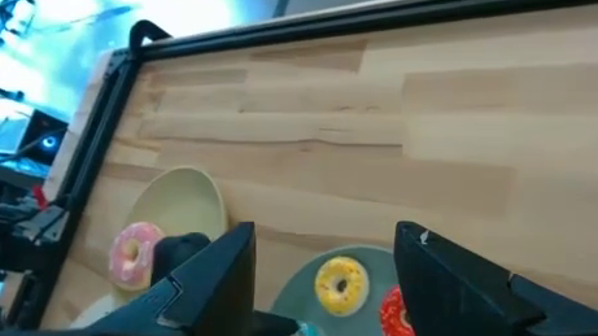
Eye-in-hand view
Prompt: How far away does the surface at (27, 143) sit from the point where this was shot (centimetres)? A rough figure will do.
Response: 204

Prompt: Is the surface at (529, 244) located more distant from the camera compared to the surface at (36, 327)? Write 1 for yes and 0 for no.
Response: 0

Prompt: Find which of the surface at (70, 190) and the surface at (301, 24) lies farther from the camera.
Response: surface at (70, 190)

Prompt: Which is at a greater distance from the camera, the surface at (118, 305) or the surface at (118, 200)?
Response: surface at (118, 200)

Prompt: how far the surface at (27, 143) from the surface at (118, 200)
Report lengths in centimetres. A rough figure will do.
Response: 177

